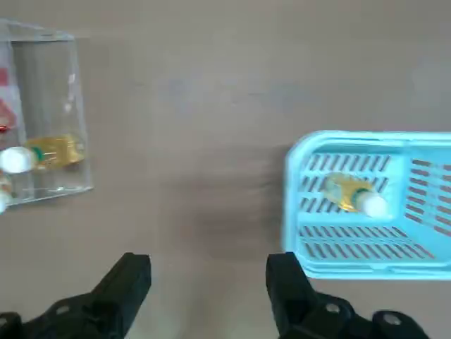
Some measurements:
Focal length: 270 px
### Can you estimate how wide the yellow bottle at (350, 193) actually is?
6.4 centimeters

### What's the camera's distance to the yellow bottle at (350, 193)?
48.4 centimeters

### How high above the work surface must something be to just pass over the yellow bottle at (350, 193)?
16.4 centimeters

